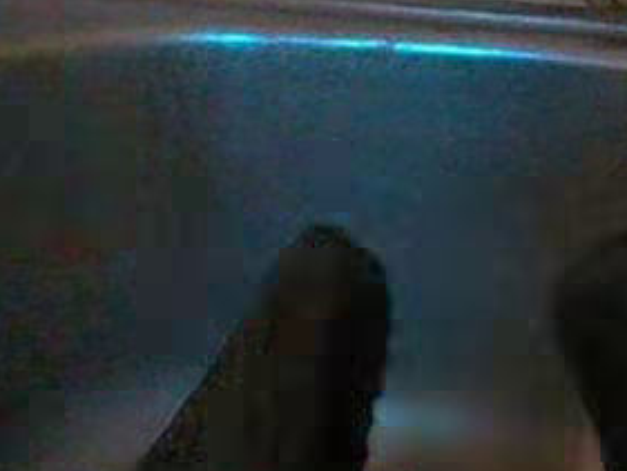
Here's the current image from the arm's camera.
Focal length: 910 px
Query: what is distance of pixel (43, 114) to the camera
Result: 30.2 cm.
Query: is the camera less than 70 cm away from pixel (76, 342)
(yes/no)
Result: Yes.
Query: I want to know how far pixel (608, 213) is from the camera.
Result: 30.3 cm.
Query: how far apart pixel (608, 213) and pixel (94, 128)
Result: 17.7 cm.
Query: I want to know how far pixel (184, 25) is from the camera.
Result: 31.2 cm.
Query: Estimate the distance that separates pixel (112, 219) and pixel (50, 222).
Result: 2.1 cm.
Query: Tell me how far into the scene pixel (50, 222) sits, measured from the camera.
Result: 31.1 cm.
